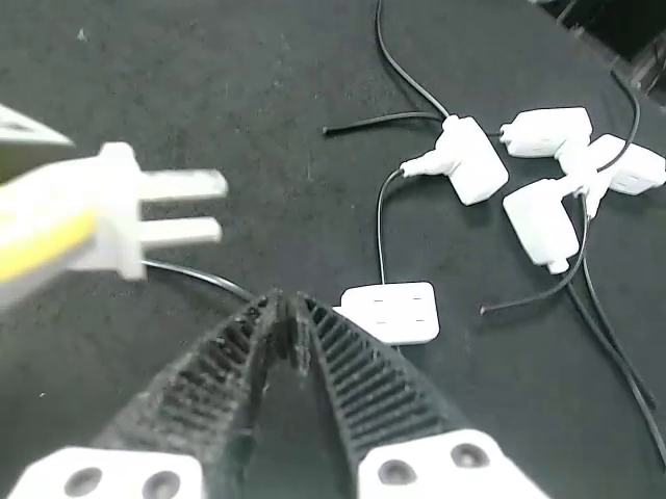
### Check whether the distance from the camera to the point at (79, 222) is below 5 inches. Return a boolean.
true

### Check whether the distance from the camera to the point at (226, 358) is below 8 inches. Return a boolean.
true

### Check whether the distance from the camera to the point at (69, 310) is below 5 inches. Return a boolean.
false

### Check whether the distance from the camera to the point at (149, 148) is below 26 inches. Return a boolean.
true

